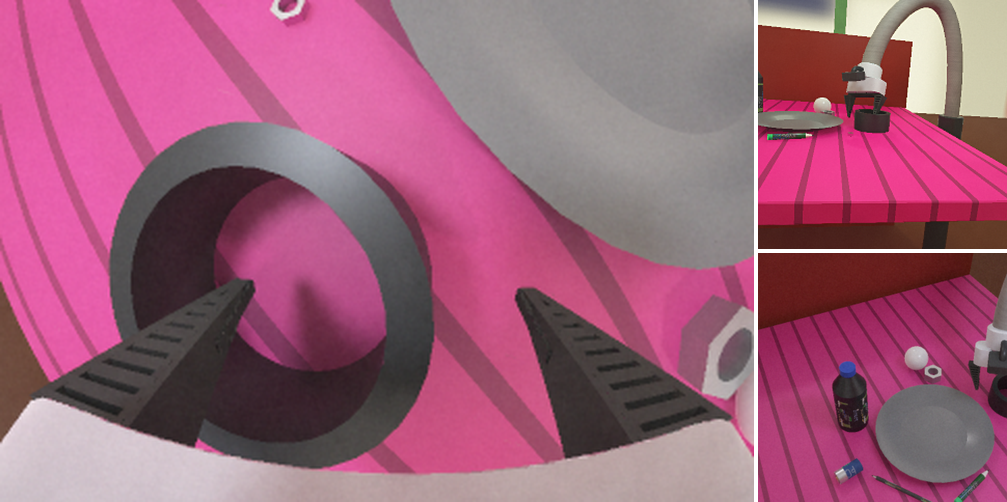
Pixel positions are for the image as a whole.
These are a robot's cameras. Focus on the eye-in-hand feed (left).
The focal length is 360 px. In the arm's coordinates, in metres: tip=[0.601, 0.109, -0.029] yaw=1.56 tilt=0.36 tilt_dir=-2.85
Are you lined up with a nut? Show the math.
Nut: at (290, 0)
Going straight down, the gripper lands at: (393, 274)
Offset right in the image ≈ -0.044 m
Offset up in the image ≈ 0.105 m
Image right, in the arm's axes = (cos(yaw), sin(yaw)) = (cos(1.56), sin(1.56)) = (0.011, 1.000)
Image up, in the arm's axes = (-sin(yaw), cos(yaw)) = (-1.000, 0.011)
Move = offset right * image right + offset up * image up = -0.044 * (0.011, 1.000) + 0.105 * (-1.000, 0.011) = (-0.105, -0.043) m
Target = tip + move = (0.601, 0.109) + (-0.105, -0.043) = (0.496, 0.066) m
Distance to move = sqrt((-0.105)^2 + (-0.043)^2) = 0.113 m
Lined up (within 0.02 m)? 0.113 >= 0.02, so no
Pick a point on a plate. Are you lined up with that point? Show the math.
Plate: at (611, 34)
Going straight down, the gripper lands at: (393, 274)
Offset right in the image ≈ 0.081 m
Offset up in the image ≈ 0.094 m
Image right, in the arm's axes = (cos(yaw), sin(yaw)) = (cos(1.56), sin(1.56)) = (0.011, 1.000)
Image up, in the arm's axes = (-sin(yaw), cos(yaw)) = (-1.000, 0.011)
Move = offset right * image right + offset up * image up = 0.081 * (0.011, 1.000) + 0.094 * (-1.000, 0.011) = (-0.093, 0.082) m
Target = tip + move = (0.601, 0.109) + (-0.093, 0.082) = (0.508, 0.191) m
Distance to move = sqrt((-0.093)^2 + 0.082^2) = 0.124 m
Lined up (within 0.02 m)? 0.124 >= 0.02, so no
